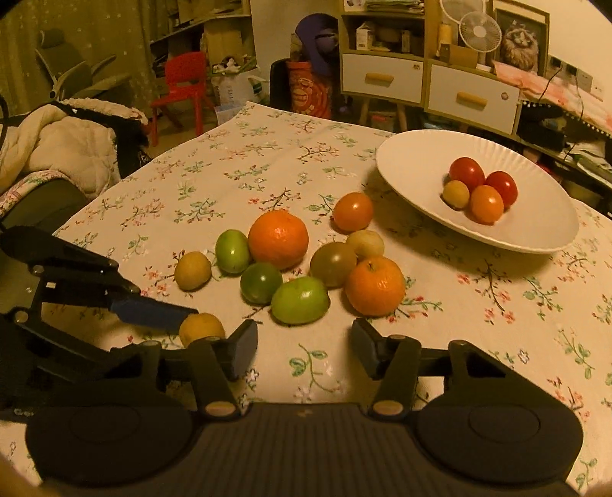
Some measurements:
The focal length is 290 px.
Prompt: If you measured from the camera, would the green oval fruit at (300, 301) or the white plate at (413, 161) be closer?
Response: the green oval fruit

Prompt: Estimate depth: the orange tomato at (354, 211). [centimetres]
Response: 21.5 centimetres

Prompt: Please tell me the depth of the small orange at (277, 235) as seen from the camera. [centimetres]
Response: 18.4 centimetres

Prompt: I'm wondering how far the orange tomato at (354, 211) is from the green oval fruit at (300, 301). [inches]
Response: 3.6 inches

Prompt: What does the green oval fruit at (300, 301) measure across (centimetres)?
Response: 3.5 centimetres

